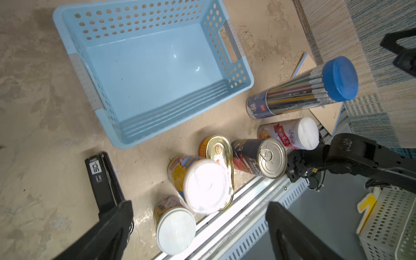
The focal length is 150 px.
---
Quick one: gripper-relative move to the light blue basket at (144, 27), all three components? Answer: The light blue basket at (144, 27) is 0.118 m left, 0.123 m up and 0.291 m forward.
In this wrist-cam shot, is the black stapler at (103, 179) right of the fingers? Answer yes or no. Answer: No
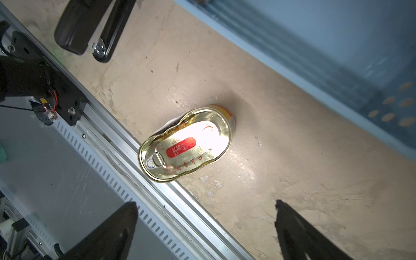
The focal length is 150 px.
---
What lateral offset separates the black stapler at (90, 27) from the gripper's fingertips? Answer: For the black stapler at (90, 27): 0.157 m left.
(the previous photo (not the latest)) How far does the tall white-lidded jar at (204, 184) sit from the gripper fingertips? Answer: The tall white-lidded jar at (204, 184) is 0.099 m away.
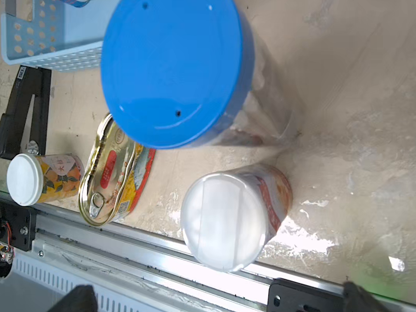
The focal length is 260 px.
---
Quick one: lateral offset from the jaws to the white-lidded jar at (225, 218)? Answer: Best guess: 0.005 m right.
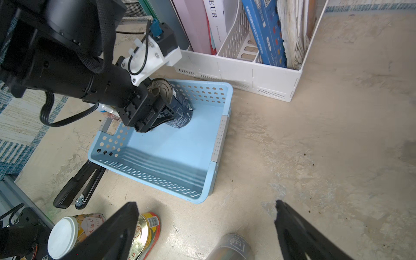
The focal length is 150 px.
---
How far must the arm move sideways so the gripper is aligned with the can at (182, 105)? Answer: 0.056 m left.
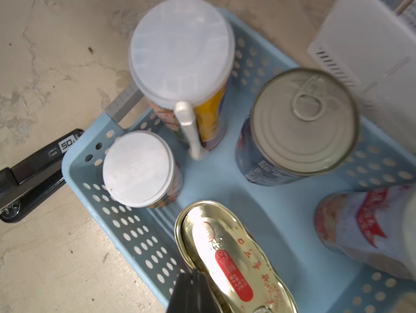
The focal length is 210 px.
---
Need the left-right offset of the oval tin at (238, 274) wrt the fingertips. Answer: That's 0.042 m right.
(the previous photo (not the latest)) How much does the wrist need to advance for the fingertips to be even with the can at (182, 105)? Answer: Estimated 0.263 m.
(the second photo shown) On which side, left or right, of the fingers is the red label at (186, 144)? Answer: I'd say left.
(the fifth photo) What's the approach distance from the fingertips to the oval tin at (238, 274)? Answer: It's 0.070 m.
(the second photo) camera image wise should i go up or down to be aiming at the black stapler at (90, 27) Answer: Move the hand up.
